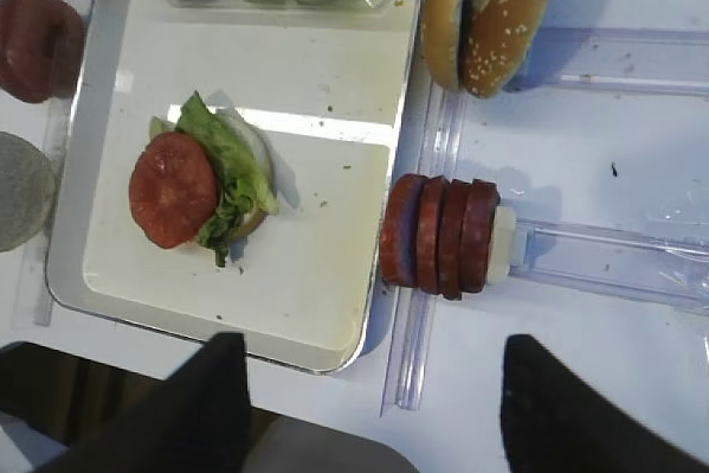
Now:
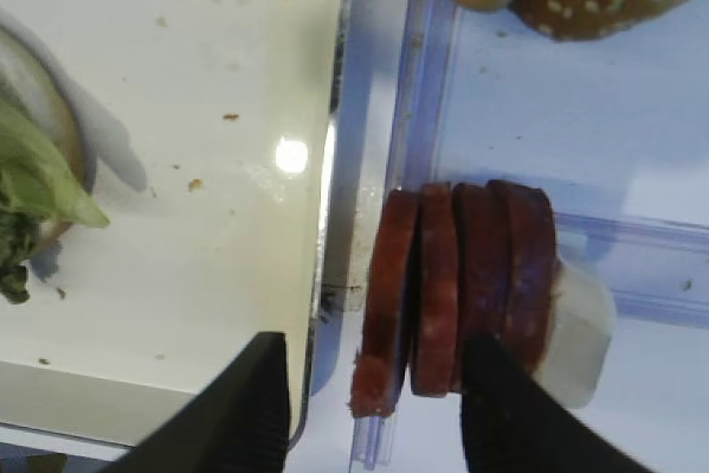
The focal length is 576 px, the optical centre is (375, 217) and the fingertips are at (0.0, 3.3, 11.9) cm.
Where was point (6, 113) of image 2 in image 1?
[244, 153]
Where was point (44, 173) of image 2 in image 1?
[254, 180]
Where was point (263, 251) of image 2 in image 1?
[353, 243]
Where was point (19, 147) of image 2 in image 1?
[247, 168]
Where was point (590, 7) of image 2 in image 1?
[482, 73]
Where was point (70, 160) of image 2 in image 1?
[266, 183]
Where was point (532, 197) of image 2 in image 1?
[486, 181]
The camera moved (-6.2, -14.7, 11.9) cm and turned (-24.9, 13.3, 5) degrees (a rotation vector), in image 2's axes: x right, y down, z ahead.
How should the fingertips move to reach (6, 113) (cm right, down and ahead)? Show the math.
Match in image 1: (244, 153)
Lens distortion: small
Corrected for the turn = (244, 153) rotated by (24.9, -13.3, -5) degrees = (34, -132)
Disparity in y = -132 − 113 = -245 px
Pixels from centre = -132 − 217 = -349 px
Depth = (focal length × move down − pixels from centre × move ahead) / disparity = (576 × (-14.7) − (-349) × 11.9) / (-245) = (-8467.2 − (-4153.1)) / (-245) = -4314.1 / (-245) = 17.6 cm
Right of the camera = (x − centre x) × depth / focal length = (6 − 375) × 17.6 / 576 = -11.3 cm
Down from the camera = (y − centre y) × depth / focal length = (113 − 217) × 17.6 / 576 = -3.2 cm
Offset = (right, down, depth) − fingertips = (-11.3, -3.2, 17.6) − (0.0, 3.3, 11.9) = (-11.3, -6.5, 5.7) cm
If I closed now, would that point be between the fingertips? no
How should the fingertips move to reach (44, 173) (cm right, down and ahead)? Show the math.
Match in image 1: (254, 180)
Lens distortion: small
Corrected for the turn = (254, 180) rotated by (24.9, -13.3, -5) degrees = (57, -93)
Disparity in y = -93 − 173 = -266 px
Pixels from centre = -93 − 217 = -310 px
Depth = (focal length × move down − pixels from centre × move ahead) / disparity = (576 × (-14.7) − (-310) × 11.9) / (-266) = (-8467.2 − (-3689)) / (-266) = -4778.2 / (-266) = 18.0 cm
Right of the camera = (x − centre x) × depth / focal length = (44 − 375) × 18.0 / 576 = -10.3 cm
Down from the camera = (y − centre y) × depth / focal length = (173 − 217) × 18.0 / 576 = -1.4 cm
Offset = (right, down, depth) − fingertips = (-10.3, -1.4, 18.0) − (0.0, 3.3, 11.9) = (-10.3, -4.7, 6.1) cm
If I closed now, would that point be between the fingertips? no
